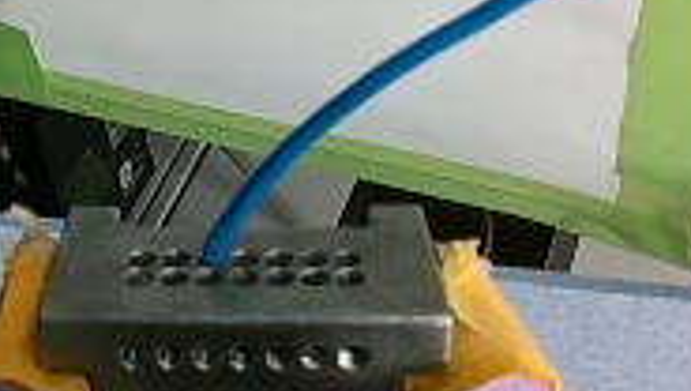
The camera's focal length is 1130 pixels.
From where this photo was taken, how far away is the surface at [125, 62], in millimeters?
450 millimeters
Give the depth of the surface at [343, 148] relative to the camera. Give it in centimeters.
44.1 centimeters
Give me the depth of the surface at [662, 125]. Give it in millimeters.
365 millimeters
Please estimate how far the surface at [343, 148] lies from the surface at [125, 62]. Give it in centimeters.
9.5 centimeters
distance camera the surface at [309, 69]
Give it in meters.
0.407 meters
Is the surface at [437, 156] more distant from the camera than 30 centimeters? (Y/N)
Y
